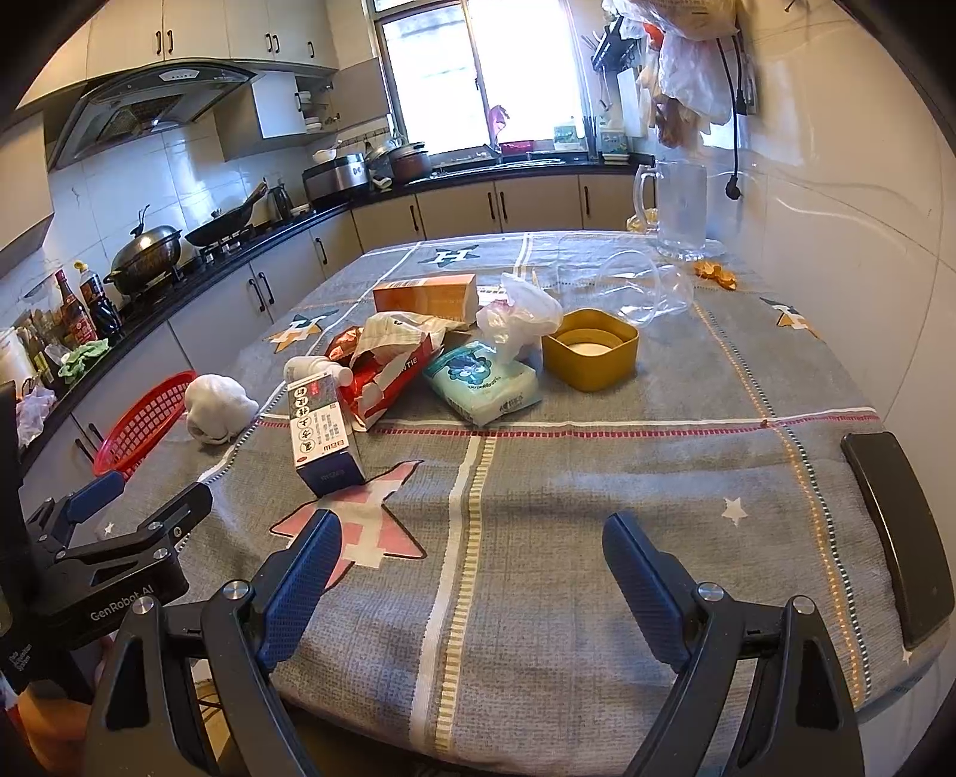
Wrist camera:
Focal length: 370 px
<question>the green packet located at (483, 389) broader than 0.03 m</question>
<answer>Yes.</answer>
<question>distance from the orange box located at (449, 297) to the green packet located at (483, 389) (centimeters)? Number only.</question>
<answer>13.9</answer>
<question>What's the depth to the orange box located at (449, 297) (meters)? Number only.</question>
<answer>0.338</answer>
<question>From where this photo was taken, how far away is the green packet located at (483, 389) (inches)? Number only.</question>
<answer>9.4</answer>
